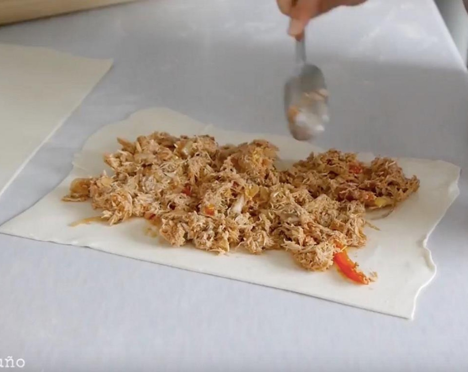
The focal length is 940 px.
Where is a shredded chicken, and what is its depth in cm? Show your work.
Position in the image: (243, 197)
Endpoints: (71, 183), (414, 191)
Size in the image = sqrt((414 - 71)^2 + (191 - 183)^2) = 343 px
Actual size ≈ 30.1 cm
Distance from the camera = focal length * actual size / size in the image = 940 * 30.1 / 343 = 82.5 cm
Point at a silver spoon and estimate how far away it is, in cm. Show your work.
Position in the image: (305, 98)
Endpoints: (302, 35), (307, 139)
Size in the image = sqrt((307 - 302)^2 + (139 - 35)^2) = 104 px
Actual size ≈ 9.7 cm
Distance from the camera = focal length * actual size / size in the image = 940 * 9.7 / 104 = 87.7 cm
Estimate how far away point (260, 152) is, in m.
0.853
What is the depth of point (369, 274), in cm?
76.2
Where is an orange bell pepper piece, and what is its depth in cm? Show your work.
Position in the image: (350, 268)
Endpoints: (335, 253), (366, 284)
Size in the image = sqrt((366 - 335)^2 + (284 - 253)^2) = 44 px
Actual size ≈ 3.5 cm
Distance from the camera = focal length * actual size / size in the image = 940 * 3.5 / 44 = 74.8 cm
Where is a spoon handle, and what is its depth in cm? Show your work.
Position in the image: (301, 50)
Endpoints: (300, 65), (302, 34)
Size in the image = sqrt((302 - 300)^2 + (65 - 34)^2) = 31 px
Actual size ≈ 3.0 cm
Distance from the camera = focal length * actual size / size in the image = 940 * 3.0 / 31 = 91.0 cm
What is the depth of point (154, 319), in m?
0.747
